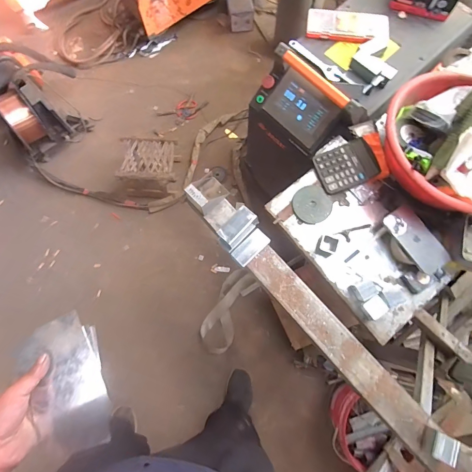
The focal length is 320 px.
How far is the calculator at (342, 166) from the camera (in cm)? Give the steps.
Edge pixels: (316, 177), (375, 155)
Physical size ≈ 16.4 cm
Size in the image = √((375 - 316)² + (177 - 155)²) = 63 px
Depth = focal length · physical size / size in the image = 320 · 16.4 / 63 = 83.3 cm
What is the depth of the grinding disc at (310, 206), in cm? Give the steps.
Edge pixels: (298, 190), (324, 220)
Physical size ≈ 10.4 cm
Size in the image = √((324 - 298)² + (220 - 190)²) = 40 px
Depth = focal length · physical size / size in the image = 320 · 10.4 / 40 = 83.2 cm
